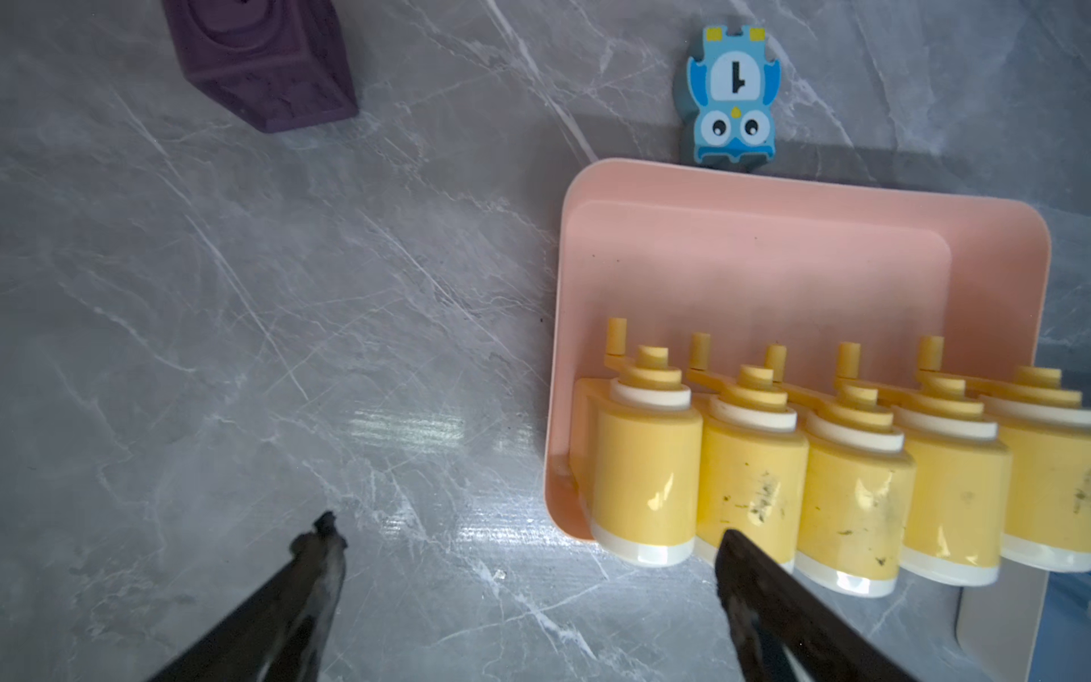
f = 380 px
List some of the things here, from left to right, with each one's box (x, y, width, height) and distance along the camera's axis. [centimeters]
purple cube block: [163, 0, 196, 132], 16.7 cm
pink plastic tray: [544, 160, 506, 380], 23.7 cm
yellow toy coffee grinder: [569, 318, 134, 249], 15.6 cm
blue owl toy: [673, 26, 108, 143], 21.2 cm
yellow toy coffee grinder: [686, 334, 123, 238], 15.7 cm

